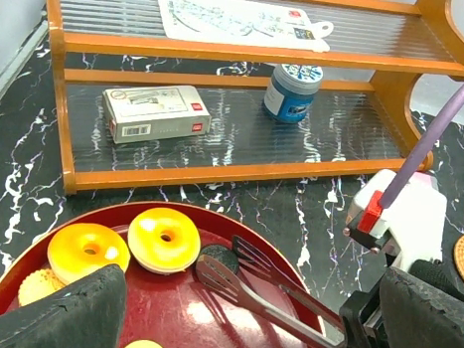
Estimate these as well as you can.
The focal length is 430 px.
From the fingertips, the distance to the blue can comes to 0.447 m.
